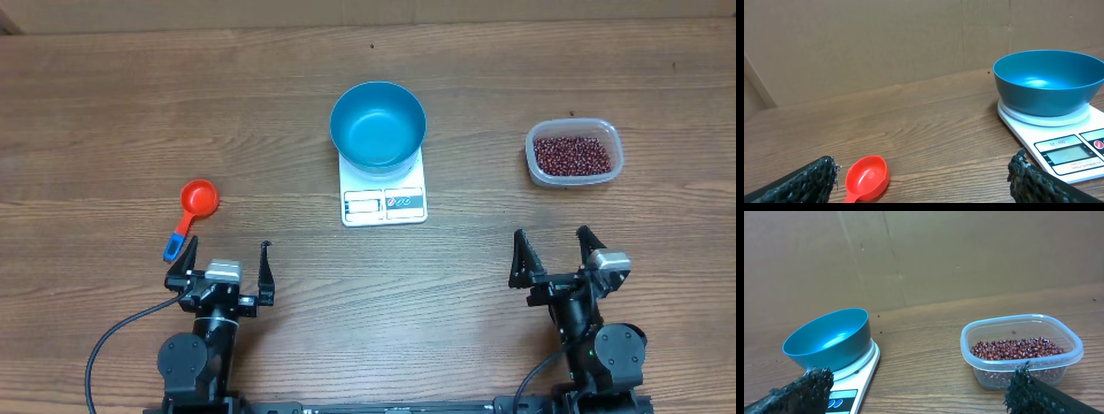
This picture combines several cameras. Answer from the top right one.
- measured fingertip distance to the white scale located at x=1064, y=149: 10.5 inches
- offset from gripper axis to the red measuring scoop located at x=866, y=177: 3.6 inches left, 6.3 inches down
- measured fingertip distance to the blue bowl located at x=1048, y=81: 15.2 inches
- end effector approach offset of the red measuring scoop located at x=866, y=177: 5.2 inches
